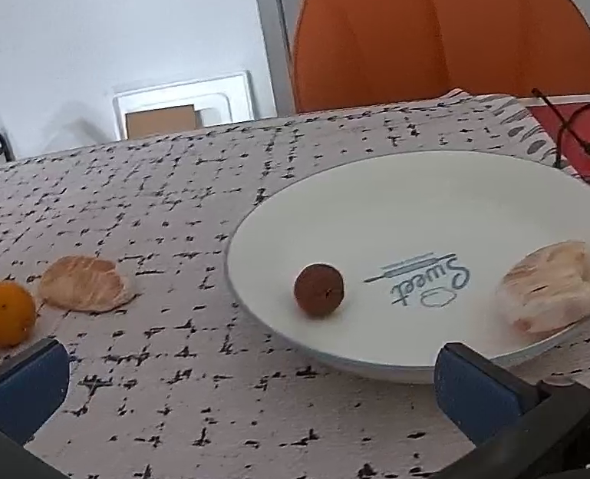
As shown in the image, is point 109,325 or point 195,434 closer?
point 195,434

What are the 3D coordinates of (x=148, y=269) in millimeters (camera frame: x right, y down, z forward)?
(-95, 20, 366)

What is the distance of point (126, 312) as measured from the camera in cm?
32.8

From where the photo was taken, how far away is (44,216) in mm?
470

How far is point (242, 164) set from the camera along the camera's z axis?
1.632ft

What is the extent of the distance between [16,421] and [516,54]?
0.866 m

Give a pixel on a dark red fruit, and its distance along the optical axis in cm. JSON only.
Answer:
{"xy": [319, 289], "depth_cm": 28.2}

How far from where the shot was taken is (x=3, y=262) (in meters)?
0.394

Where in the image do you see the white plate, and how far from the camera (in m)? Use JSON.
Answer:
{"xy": [387, 193], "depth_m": 0.364}

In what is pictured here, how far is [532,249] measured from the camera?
30.3 centimetres

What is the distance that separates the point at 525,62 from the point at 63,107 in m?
1.596

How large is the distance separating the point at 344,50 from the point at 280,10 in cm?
102.0

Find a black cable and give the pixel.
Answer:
[568, 125]

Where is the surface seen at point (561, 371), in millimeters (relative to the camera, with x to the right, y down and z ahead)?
(120, 60, 233)

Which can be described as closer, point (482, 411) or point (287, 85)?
point (482, 411)

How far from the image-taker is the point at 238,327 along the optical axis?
301 mm

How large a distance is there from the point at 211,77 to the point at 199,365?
1.653 metres

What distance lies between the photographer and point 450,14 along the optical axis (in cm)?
81.6

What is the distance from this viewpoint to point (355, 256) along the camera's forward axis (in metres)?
0.335

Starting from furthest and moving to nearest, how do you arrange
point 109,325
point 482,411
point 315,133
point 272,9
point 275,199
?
point 272,9 → point 315,133 → point 275,199 → point 109,325 → point 482,411
